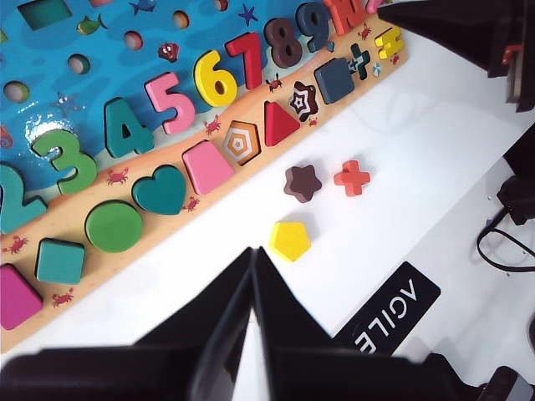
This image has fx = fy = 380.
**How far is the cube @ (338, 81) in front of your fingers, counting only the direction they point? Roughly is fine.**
Roughly 26 centimeters.

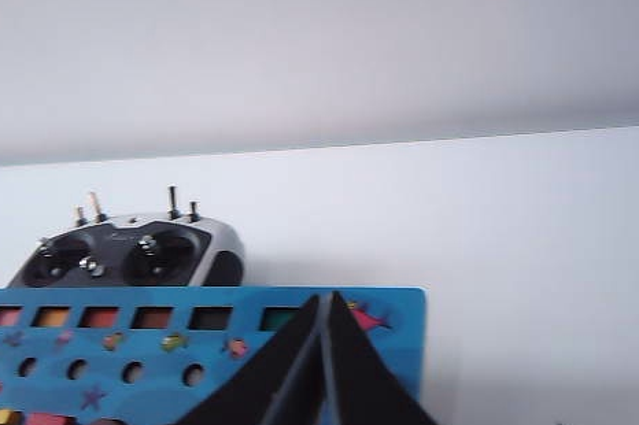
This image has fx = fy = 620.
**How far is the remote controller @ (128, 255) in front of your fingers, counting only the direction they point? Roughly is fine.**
Roughly 26 centimeters.

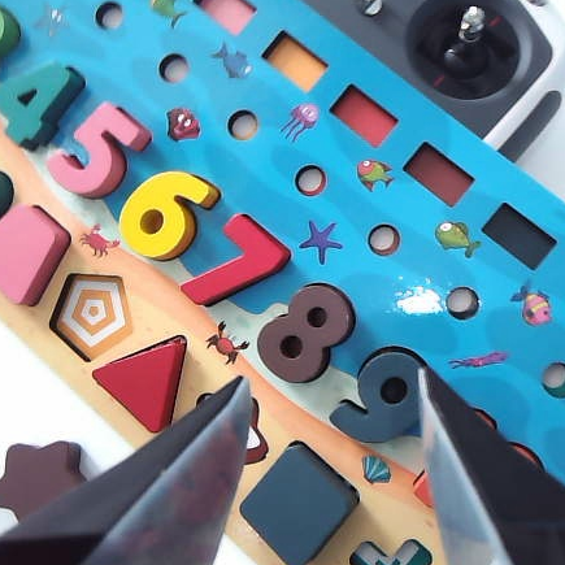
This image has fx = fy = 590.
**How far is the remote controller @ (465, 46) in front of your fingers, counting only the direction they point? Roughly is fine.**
Roughly 16 centimeters.

